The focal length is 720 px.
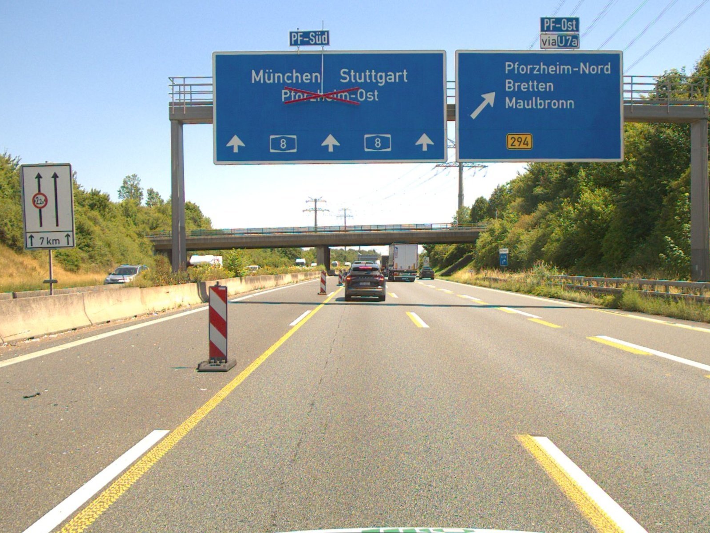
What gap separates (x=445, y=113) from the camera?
28.5 metres

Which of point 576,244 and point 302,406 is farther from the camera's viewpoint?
point 576,244

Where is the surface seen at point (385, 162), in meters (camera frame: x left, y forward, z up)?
(-1.21, 28.57, 3.94)

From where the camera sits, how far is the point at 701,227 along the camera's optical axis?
2897 cm

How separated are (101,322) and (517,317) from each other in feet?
39.5

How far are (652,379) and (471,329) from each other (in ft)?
26.4

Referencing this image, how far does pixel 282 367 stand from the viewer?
1104cm

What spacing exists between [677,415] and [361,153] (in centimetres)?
2210

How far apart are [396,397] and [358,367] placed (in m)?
2.50

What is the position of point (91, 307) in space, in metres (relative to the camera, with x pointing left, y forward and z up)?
(6.51, 17.98, -0.96)

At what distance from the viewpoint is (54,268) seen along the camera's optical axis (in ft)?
236

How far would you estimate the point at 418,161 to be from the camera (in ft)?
93.5

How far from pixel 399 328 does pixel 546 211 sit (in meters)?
56.3

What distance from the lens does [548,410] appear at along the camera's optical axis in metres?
7.69

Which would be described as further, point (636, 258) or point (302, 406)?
point (636, 258)

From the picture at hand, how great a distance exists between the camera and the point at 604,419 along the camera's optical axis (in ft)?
24.0

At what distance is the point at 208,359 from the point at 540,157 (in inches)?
810

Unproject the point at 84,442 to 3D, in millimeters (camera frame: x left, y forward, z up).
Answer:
(2369, 6371, -1465)

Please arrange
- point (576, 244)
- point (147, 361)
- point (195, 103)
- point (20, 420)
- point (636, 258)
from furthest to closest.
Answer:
point (576, 244)
point (636, 258)
point (195, 103)
point (147, 361)
point (20, 420)

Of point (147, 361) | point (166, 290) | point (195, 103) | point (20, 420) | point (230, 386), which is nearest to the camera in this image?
point (20, 420)

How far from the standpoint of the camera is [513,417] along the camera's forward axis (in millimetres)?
7261

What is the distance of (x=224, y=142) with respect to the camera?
28.5 metres

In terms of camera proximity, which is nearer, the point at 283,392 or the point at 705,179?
the point at 283,392
